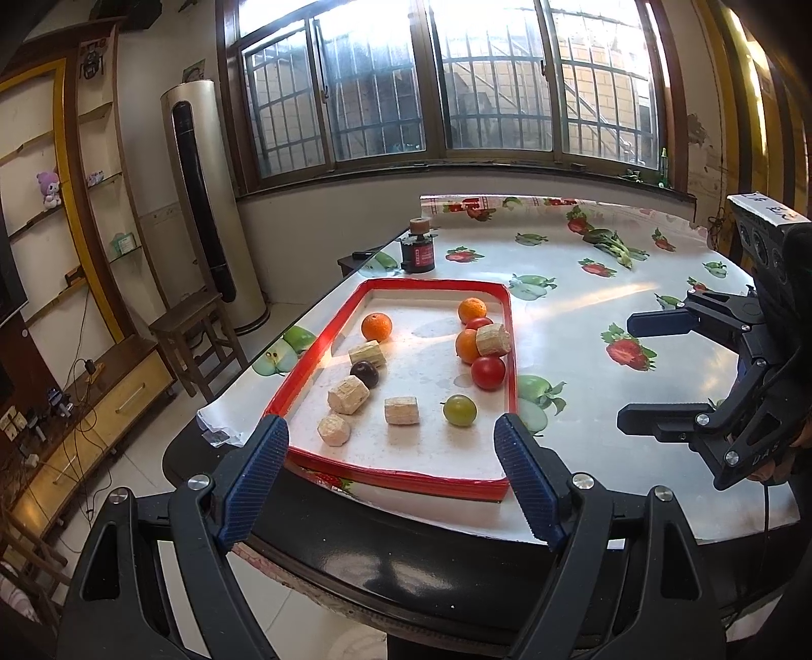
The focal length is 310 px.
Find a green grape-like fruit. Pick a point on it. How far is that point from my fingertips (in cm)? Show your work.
Where the fingertips would meet: pixel (389, 414), depth ≈ 13.1 cm
Green grape-like fruit: pixel (461, 411), depth ≈ 24.4 cm
Ahead = object depth - fingertip depth = 24.4 - 13.1 = 11.3 cm
Right of the fingertips ≈ 5.8 cm
Down from the fingertips ≈ 2.9 cm
Total distance = sqrt(ahead^2 + right^2 + down^2) = sqrt(11.3^2 + 5.8^2 + 2.9^2) = 13.0 cm
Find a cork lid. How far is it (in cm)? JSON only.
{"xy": [418, 225], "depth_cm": 50.4}
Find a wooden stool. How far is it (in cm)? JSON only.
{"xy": [193, 310], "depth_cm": 131.0}
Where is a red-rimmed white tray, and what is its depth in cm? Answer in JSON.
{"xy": [432, 457], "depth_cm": 23.2}
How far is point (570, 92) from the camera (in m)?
1.043
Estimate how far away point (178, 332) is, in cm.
119.7
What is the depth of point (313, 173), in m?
1.730
